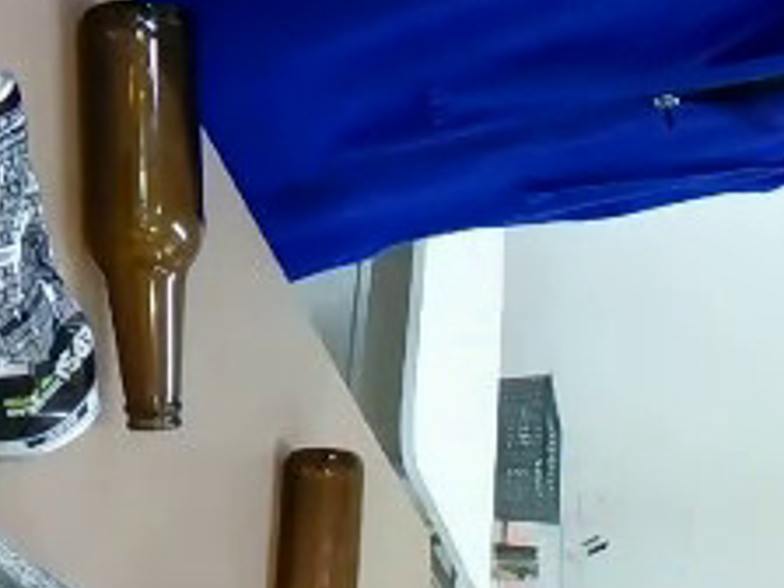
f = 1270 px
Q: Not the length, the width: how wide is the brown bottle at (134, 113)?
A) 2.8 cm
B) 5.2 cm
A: B)
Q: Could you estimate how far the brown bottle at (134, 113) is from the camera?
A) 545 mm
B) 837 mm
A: A)
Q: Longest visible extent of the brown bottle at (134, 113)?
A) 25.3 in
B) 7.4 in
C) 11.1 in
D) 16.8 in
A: B)
